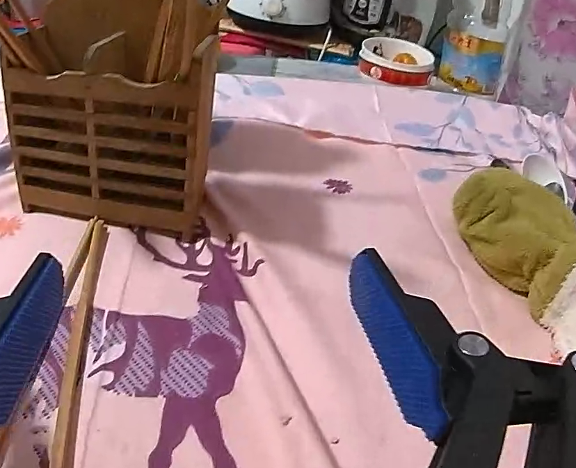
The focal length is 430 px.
Q: The spot at (88,121) — depth (millimeters)?
A: 249 millimetres.
Q: The pink cloth seen at (312,394) — depth (millimeters)?
A: 216 millimetres.
Q: The spot at (85,400) — depth (millimeters)?
A: 189 millimetres.
Q: The spot at (379,457) — depth (millimeters)?
A: 192 millimetres.
